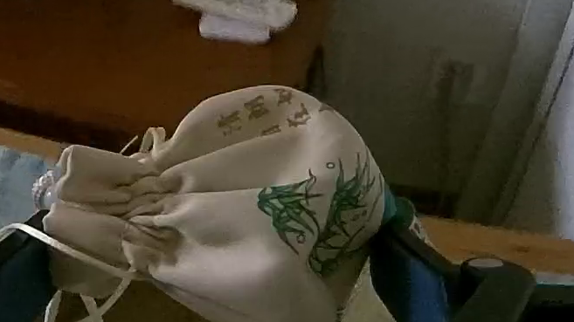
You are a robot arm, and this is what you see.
**Question:** After a horizontal flip of the image, would the wooden nightstand seen at [79, 63] sit on the right side of the cream drawstring pouch seen at [250, 212]?
a) yes
b) no
**Answer:** a

**Question:** Would it be a mistake to describe the wooden nightstand seen at [79, 63] as being to the left of the cream drawstring pouch seen at [250, 212] in this photo?
a) yes
b) no
**Answer:** b

**Question:** First claim: the cream drawstring pouch seen at [250, 212] is not nearer the camera than the wooden nightstand seen at [79, 63]. Second claim: the wooden nightstand seen at [79, 63] is not nearer the camera than the cream drawstring pouch seen at [250, 212]. Which is mistaken, the second claim or the first claim?
a) the second claim
b) the first claim
**Answer:** b

